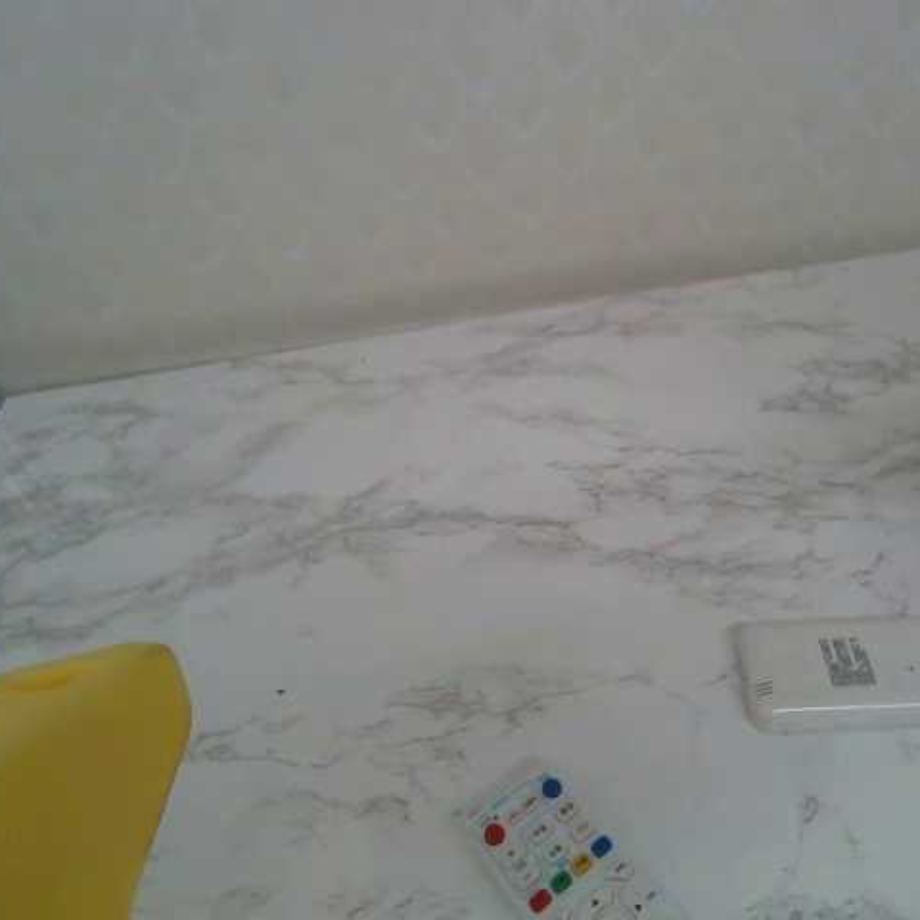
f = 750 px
- Could you estimate how far the white remote is from the camera?
- approx. 30.0 cm
- Using the camera on my hand, how far up or down is the white remote from where I point?
- down 21.7 cm
- How far do the fingertips need to slide left or right to match up with the white remote?
- left 0.3 cm
